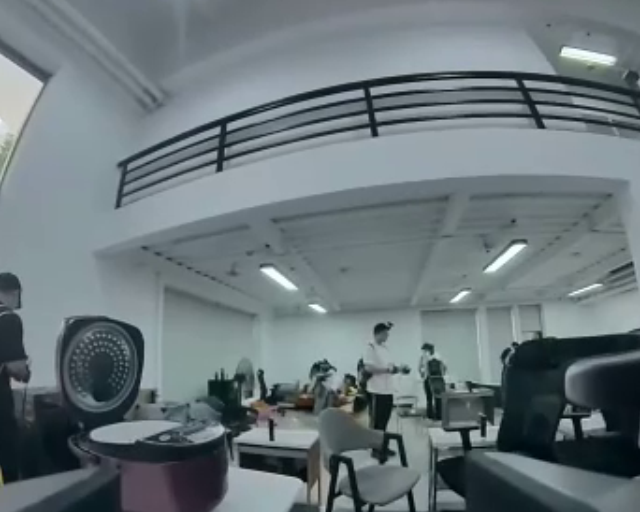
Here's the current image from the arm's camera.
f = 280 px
### Give me the range from the camera to the spot at pixel (x=109, y=103). I need it in feet.
10.5 feet

### Between the spot at pixel (x=322, y=152) and the spot at pixel (x=423, y=281), what's the distance, in feet?
11.2 feet

### How much is the distance from the spot at pixel (x=96, y=189) to the spot at pixel (x=109, y=103), in feet?
4.3 feet

### How far is the spot at pixel (x=481, y=436) from me, looking through this camera, in feet?
4.9 feet

